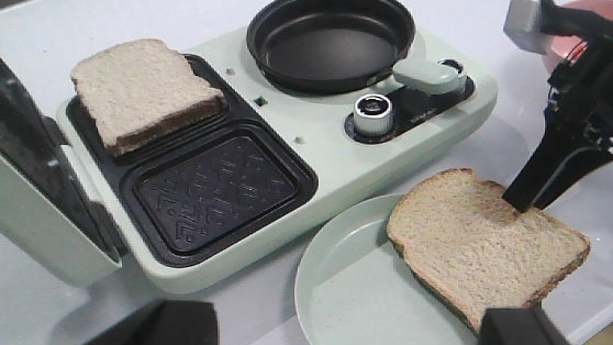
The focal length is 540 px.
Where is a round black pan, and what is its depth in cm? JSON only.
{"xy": [323, 41], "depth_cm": 56.4}
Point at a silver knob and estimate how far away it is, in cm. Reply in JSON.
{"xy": [371, 108], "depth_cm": 45.5}
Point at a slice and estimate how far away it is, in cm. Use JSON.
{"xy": [485, 255], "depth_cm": 41.7}
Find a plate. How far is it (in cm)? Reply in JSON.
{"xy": [371, 322], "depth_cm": 40.9}
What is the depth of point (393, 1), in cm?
56.2
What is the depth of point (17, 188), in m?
0.265
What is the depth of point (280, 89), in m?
0.507
